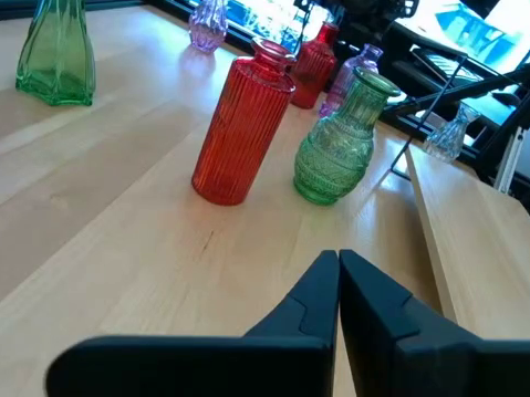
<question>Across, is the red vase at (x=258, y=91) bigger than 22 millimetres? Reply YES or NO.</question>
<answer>YES</answer>
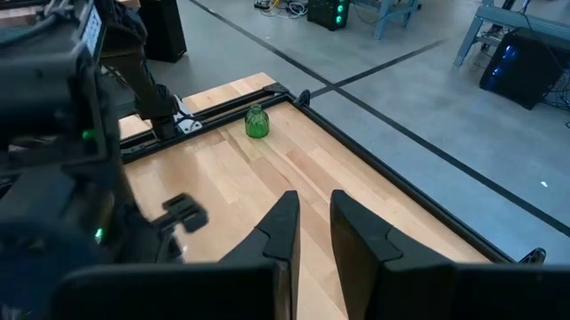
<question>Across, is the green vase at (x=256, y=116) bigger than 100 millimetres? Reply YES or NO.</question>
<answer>NO</answer>
